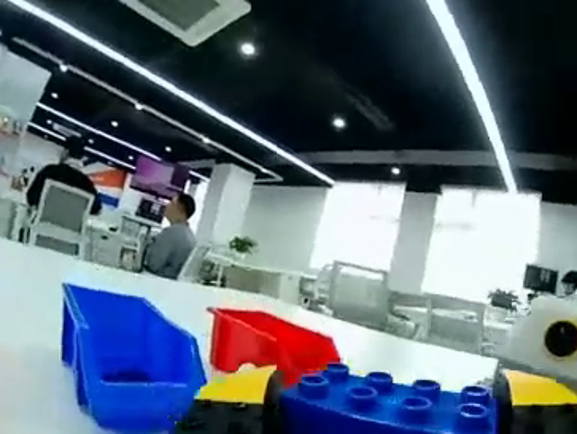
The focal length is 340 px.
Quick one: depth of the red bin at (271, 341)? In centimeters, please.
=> 35.9
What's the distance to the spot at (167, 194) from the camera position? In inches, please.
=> 127.9
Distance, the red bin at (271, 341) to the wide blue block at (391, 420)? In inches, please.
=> 11.8
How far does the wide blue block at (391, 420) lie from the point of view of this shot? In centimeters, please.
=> 7.6
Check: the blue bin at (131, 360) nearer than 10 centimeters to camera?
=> no
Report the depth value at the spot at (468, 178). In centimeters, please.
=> 444.9
